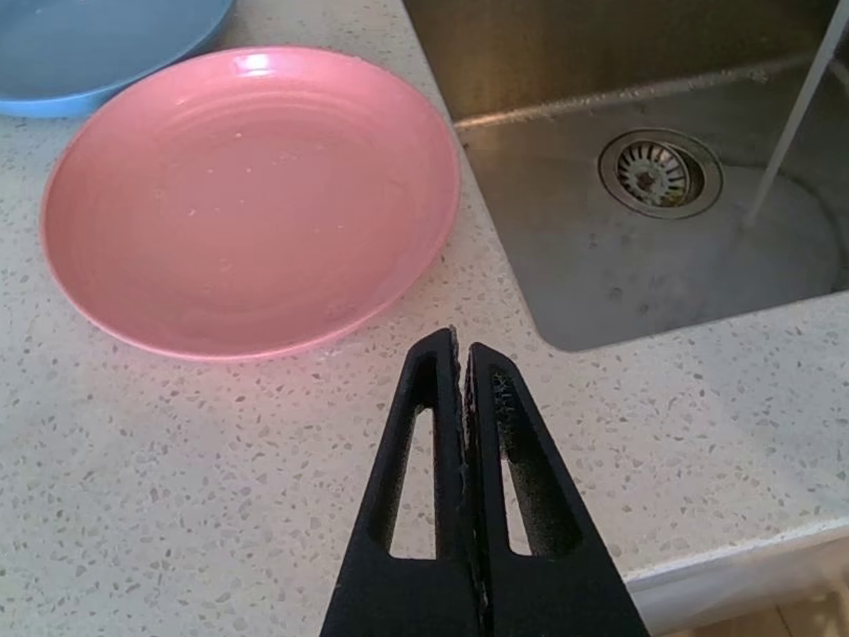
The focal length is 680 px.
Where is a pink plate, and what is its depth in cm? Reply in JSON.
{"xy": [254, 185], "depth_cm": 37.5}
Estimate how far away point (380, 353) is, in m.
0.316
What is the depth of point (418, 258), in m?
0.321
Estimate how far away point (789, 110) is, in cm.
67.3
